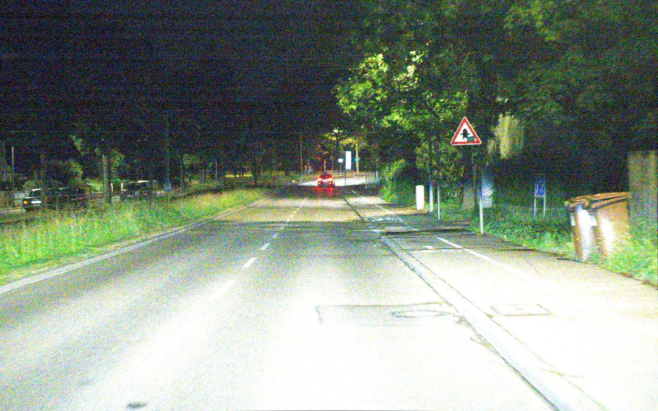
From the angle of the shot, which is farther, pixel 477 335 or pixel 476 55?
pixel 476 55

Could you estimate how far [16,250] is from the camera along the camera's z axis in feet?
68.8

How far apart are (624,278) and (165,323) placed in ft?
23.6

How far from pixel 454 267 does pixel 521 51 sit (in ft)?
20.7

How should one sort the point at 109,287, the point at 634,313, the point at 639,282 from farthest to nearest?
the point at 109,287
the point at 639,282
the point at 634,313

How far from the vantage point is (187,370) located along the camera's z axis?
9.81m

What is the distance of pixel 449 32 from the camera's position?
82.1 feet

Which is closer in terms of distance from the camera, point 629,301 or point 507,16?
point 629,301

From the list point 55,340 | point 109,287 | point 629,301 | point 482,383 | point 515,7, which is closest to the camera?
point 482,383

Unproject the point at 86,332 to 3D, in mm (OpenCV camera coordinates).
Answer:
(-2509, 1354, 12238)

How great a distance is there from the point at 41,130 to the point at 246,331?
5171cm

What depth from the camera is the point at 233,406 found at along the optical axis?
8059 millimetres

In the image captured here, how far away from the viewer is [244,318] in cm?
1356

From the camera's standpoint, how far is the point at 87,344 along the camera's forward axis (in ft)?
37.0

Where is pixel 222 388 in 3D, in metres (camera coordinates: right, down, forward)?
(-0.79, 1.40, 8.83)

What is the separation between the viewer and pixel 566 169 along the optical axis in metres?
43.5

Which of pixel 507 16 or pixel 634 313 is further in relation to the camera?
pixel 507 16

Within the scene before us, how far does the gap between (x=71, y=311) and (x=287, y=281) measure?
17.5ft

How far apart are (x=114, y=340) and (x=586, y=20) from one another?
13.9 meters

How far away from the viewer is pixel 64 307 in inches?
581

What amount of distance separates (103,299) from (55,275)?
351cm

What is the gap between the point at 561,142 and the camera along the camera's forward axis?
50.1 meters

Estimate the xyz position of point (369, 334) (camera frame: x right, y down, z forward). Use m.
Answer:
(0.44, 1.37, 12.11)
